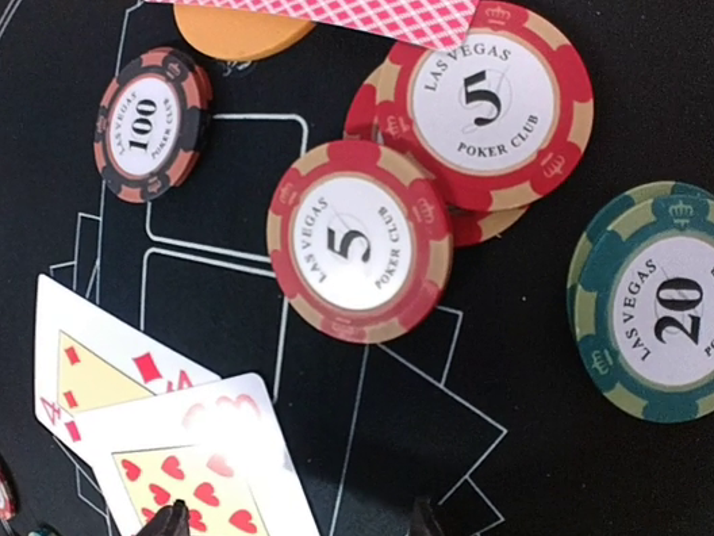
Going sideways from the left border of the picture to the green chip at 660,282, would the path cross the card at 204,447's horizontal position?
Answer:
yes
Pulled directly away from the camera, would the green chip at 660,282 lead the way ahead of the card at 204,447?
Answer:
no
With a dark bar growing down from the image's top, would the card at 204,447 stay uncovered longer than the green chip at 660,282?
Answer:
yes
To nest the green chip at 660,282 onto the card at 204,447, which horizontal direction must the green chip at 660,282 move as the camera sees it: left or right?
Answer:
left
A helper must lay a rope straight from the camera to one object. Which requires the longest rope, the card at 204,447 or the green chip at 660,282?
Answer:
the card
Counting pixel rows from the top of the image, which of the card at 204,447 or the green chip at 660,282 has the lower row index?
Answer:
the green chip
